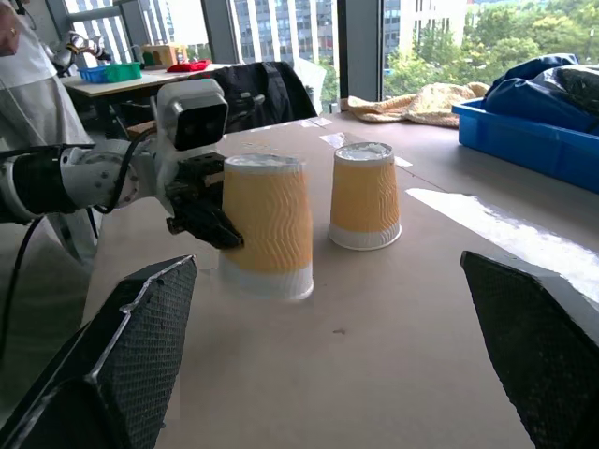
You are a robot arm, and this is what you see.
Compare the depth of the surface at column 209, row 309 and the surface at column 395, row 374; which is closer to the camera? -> The surface at column 395, row 374.
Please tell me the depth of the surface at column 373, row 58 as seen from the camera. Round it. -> 105 centimeters.
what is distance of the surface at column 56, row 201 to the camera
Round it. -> 35 centimeters.
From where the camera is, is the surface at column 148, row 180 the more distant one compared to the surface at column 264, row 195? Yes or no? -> Yes.
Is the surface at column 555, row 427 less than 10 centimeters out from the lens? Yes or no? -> Yes.
